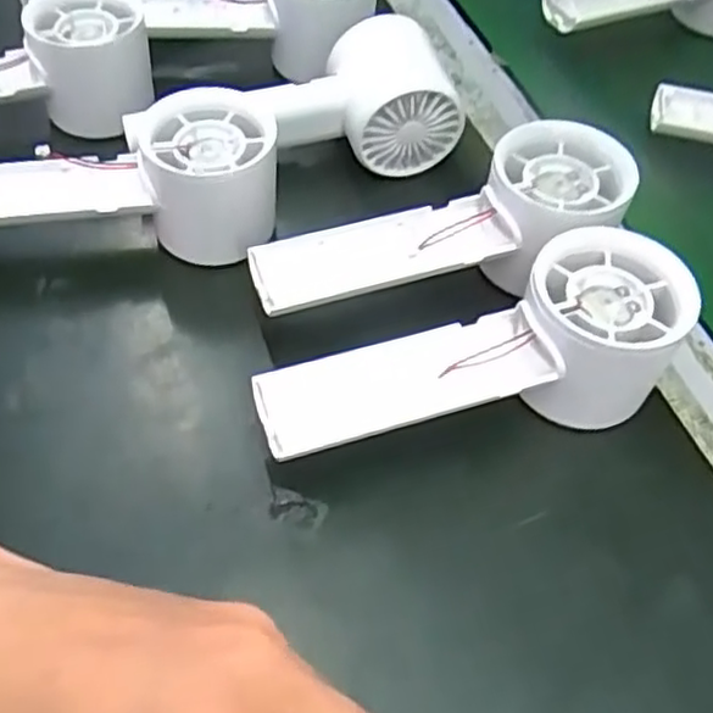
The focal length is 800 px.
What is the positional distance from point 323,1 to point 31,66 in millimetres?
150

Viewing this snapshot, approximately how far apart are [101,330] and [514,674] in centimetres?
20.3

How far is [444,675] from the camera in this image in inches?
10.32

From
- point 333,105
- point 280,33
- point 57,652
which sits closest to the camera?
point 57,652

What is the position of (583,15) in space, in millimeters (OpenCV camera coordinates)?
(130, -197, 463)

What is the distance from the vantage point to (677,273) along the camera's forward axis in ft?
0.973

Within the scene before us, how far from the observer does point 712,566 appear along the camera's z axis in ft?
0.955

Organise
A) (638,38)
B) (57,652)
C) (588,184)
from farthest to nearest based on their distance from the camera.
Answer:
(638,38), (588,184), (57,652)

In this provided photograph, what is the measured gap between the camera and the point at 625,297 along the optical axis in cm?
30.1

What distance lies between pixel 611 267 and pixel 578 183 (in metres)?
0.049

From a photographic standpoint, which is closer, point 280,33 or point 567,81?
point 280,33

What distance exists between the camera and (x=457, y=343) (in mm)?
301

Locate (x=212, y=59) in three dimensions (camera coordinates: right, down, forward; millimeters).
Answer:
(-80, -165, 433)

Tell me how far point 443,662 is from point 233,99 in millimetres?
238

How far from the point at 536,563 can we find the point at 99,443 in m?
0.164

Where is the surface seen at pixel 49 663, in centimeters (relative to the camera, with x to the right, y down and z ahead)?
(-6.9, 6.8, 17.9)

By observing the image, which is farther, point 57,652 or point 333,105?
point 333,105

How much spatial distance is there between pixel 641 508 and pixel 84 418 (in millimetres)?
210

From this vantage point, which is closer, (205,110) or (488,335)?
(488,335)

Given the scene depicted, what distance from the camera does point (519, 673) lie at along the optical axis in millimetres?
264

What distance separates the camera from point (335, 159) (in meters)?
0.398

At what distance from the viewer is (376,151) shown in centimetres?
38.0

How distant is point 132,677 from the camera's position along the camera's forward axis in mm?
175
